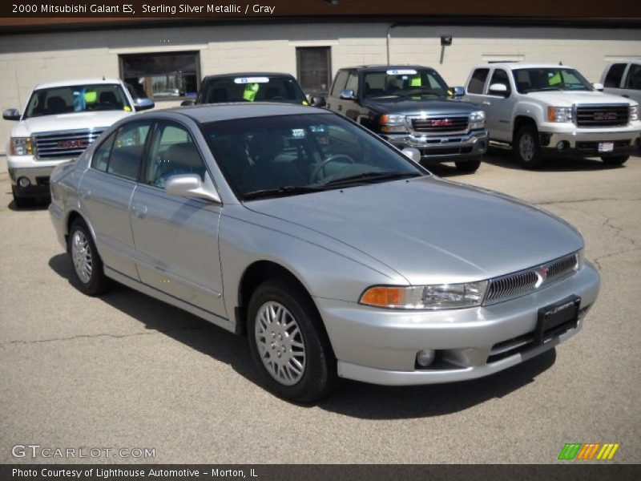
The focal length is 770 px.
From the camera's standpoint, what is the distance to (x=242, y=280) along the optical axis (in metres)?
4.58

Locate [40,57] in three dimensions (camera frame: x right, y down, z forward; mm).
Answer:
(-6826, -4463, 18719)

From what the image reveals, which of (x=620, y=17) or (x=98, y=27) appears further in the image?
(x=620, y=17)

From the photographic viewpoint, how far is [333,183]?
506cm

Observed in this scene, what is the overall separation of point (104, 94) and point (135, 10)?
780cm

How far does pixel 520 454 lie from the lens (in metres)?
3.72

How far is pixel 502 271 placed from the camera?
156 inches

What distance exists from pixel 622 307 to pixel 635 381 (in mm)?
1468

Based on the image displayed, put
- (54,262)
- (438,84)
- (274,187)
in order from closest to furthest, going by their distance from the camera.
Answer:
1. (274,187)
2. (54,262)
3. (438,84)

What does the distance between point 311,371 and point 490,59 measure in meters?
19.1

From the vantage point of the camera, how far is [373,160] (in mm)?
5520

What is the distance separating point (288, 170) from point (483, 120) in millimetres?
8292

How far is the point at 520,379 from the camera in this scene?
4590 millimetres

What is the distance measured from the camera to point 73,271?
7293mm

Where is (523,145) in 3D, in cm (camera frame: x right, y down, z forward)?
(369, -172, 1395)

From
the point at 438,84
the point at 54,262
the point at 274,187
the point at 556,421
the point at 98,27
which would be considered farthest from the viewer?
the point at 98,27

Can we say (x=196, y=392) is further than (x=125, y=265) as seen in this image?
No

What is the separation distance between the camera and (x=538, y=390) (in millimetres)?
4438

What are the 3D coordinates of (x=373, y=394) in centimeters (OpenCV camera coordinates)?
(31, 90, 450)

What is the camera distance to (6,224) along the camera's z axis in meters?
10.3

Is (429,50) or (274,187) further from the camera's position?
(429,50)

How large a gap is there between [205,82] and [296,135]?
26.9ft

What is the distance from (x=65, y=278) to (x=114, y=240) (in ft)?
5.62
